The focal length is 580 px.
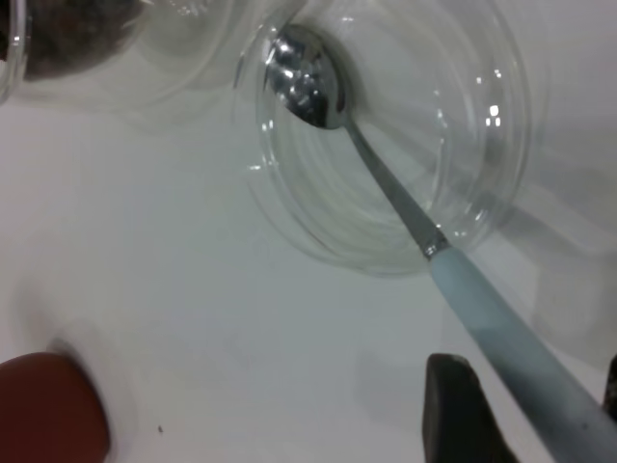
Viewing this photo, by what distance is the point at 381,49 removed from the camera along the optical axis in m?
0.165

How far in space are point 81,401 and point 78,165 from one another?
0.486 ft

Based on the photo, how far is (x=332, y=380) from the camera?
21.7 centimetres

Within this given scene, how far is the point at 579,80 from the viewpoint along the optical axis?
132 mm

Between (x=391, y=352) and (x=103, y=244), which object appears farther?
(x=103, y=244)

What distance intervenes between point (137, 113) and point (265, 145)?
8.1 centimetres

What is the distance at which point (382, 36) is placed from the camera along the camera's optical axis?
0.163 m

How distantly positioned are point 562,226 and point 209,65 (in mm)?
136

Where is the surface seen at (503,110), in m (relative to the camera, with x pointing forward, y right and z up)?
(0.146, 0.049, 0.032)

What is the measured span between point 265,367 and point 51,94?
0.603 ft

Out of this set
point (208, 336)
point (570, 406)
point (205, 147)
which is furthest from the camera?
point (208, 336)

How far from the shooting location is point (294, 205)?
0.206 m

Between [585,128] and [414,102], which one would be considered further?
[414,102]

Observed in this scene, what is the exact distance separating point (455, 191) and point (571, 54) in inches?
1.76

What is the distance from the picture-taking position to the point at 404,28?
0.158 m

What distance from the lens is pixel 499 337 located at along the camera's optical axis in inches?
4.53

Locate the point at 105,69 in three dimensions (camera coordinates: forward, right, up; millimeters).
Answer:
(265, -89, 75)

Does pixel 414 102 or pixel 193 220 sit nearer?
pixel 414 102

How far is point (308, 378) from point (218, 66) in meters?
0.122

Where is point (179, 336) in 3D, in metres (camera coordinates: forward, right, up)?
(0.284, -0.060, -0.048)

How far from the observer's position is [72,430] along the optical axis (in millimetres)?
352

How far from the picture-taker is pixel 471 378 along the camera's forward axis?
0.362ft

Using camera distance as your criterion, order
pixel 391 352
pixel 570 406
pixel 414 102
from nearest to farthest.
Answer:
pixel 570 406, pixel 414 102, pixel 391 352
